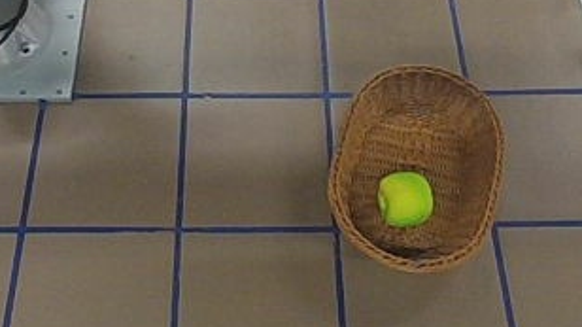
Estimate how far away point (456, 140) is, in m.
1.117
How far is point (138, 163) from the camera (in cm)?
112.0
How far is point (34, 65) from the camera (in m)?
1.197
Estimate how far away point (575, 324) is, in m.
0.986
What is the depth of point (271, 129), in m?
1.151
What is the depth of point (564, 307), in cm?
100.1
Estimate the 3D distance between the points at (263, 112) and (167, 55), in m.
0.206
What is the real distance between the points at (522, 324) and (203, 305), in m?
0.457
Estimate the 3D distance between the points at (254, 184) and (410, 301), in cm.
29.6
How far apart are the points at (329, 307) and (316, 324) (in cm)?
3.1
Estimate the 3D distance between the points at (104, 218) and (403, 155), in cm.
47.9
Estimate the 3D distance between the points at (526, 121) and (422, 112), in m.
0.175
